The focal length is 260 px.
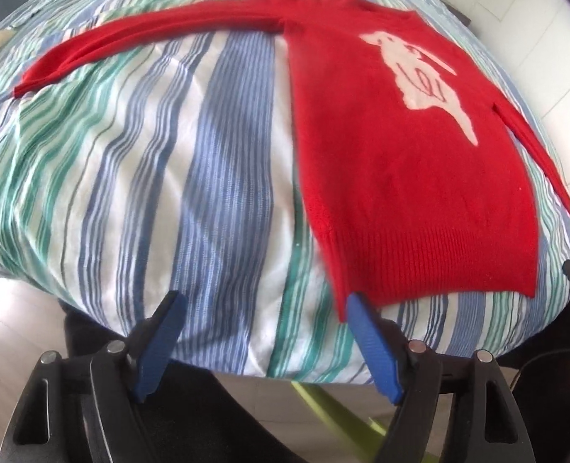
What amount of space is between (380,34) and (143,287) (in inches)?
15.62

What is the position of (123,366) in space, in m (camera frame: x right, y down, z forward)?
(-0.048, 0.042, 0.059)

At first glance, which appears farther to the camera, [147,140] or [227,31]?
[227,31]

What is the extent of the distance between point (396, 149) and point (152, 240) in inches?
6.93

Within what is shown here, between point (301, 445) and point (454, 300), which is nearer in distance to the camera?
point (454, 300)

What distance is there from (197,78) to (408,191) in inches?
7.04

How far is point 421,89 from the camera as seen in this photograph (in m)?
0.22

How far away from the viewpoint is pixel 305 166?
15.2 cm

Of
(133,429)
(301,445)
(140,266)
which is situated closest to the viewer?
(133,429)

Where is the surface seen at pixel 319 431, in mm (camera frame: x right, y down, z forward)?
(97, 503, 499)

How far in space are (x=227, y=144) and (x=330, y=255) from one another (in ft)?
0.29

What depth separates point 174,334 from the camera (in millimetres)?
92

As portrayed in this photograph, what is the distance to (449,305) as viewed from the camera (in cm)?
15.2

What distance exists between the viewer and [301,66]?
0.19 metres

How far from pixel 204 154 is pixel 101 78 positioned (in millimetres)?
147

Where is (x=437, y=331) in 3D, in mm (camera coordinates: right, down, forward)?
(108, 70, 148)

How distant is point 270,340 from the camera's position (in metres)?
0.13

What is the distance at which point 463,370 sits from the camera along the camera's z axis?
6.3 centimetres

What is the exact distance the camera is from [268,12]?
0.22m

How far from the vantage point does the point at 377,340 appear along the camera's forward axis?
81 millimetres

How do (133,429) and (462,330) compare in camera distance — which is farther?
(462,330)

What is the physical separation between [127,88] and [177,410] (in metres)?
0.26

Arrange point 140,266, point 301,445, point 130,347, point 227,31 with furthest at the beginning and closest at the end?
point 301,445
point 227,31
point 140,266
point 130,347
